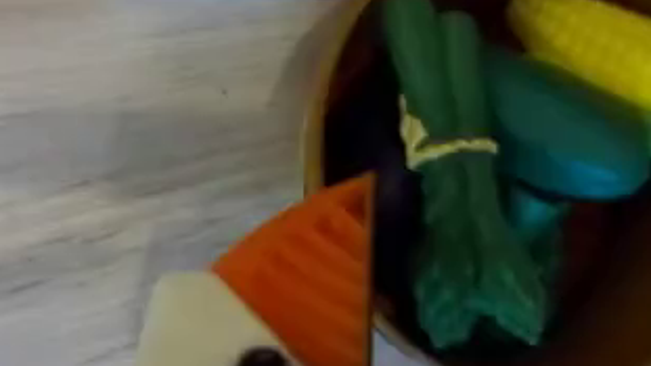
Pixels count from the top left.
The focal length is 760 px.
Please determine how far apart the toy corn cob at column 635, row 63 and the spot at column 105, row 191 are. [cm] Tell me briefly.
~19.2 centimetres
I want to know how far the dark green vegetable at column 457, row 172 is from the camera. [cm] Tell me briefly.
About 21.6 centimetres from the camera.
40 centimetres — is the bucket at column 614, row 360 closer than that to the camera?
Yes.
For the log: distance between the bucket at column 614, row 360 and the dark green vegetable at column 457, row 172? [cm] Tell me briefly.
~9.0 centimetres
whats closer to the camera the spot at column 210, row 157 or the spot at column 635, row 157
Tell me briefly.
The spot at column 635, row 157, by the look of it.
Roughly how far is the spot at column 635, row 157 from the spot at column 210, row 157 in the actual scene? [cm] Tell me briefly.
About 15.7 centimetres.
